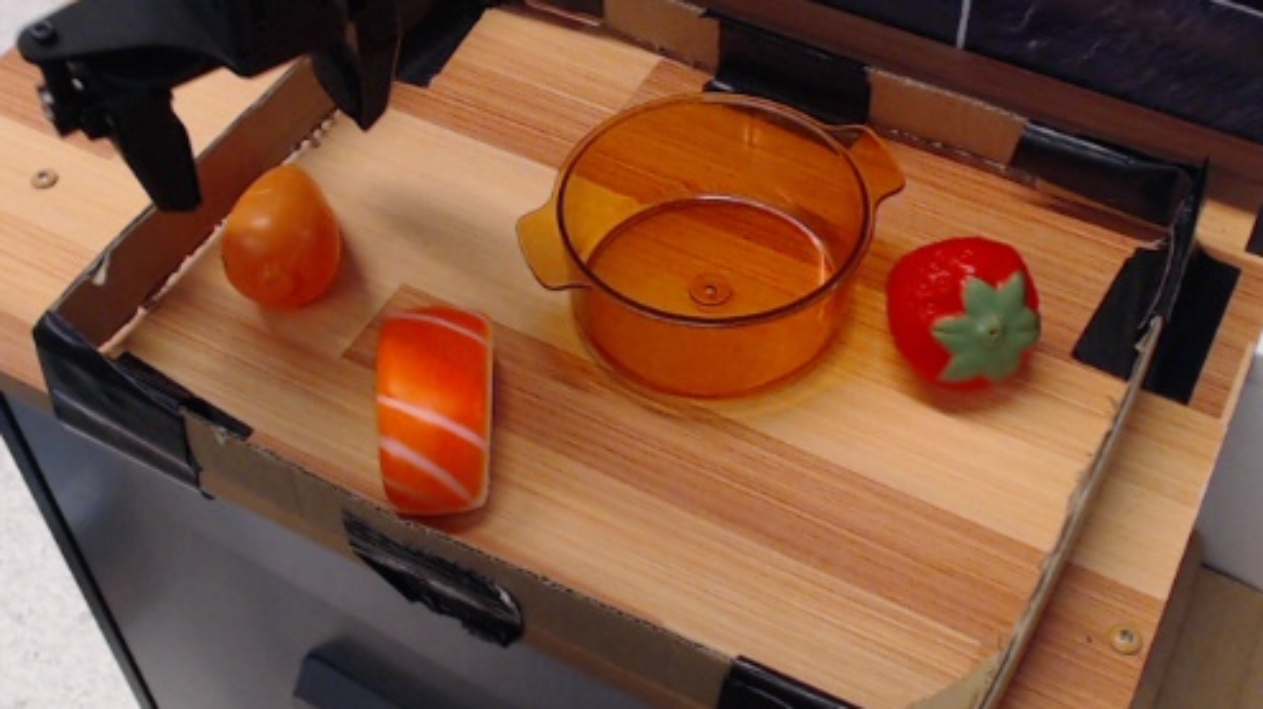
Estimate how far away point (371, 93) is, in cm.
41.6
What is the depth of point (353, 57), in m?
0.408
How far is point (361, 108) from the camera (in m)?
0.422
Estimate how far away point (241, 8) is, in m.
0.337
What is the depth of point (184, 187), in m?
0.395
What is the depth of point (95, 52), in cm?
35.3
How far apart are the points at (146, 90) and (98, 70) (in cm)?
1.2
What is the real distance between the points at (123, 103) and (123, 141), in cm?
1.2
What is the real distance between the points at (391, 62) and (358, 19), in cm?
2.2
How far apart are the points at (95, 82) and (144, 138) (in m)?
0.018
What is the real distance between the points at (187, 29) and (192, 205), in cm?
6.1
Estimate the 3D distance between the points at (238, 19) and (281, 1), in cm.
1.0
